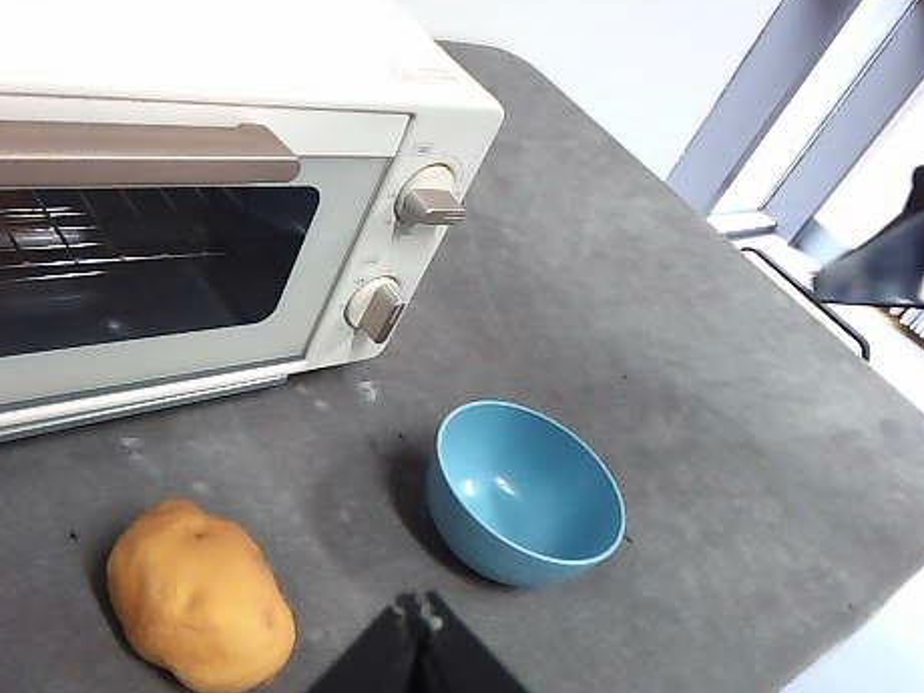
* **the potato seen at (x=197, y=595) width estimate:** 3 in
* **camera range to the bowl seen at (x=523, y=491):** 22 in
* **depth reading for the potato seen at (x=197, y=595):** 15 in
